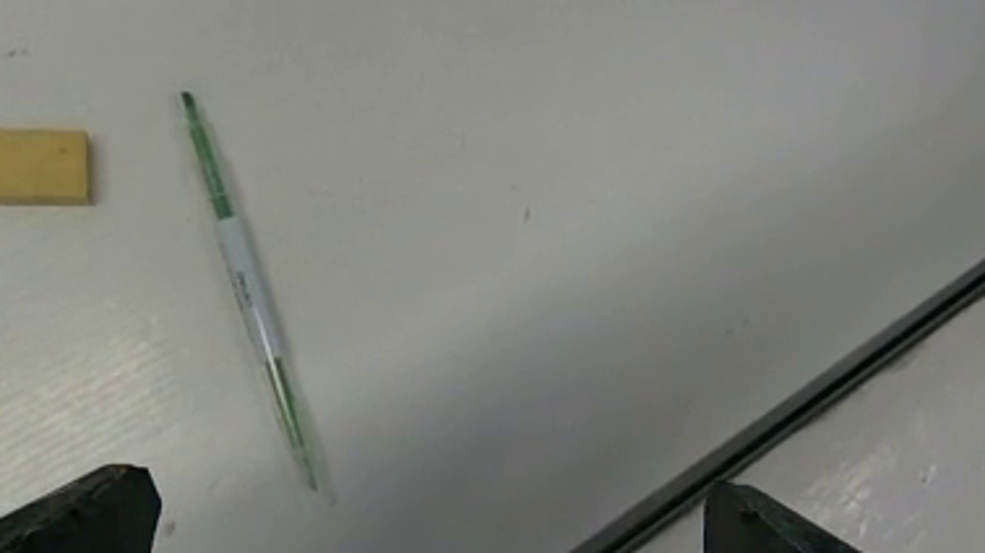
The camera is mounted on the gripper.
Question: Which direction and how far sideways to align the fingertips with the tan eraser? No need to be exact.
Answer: left 13 centimeters

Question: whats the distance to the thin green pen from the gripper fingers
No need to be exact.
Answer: 20 centimeters

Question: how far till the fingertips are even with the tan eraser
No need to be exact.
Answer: 17 centimeters

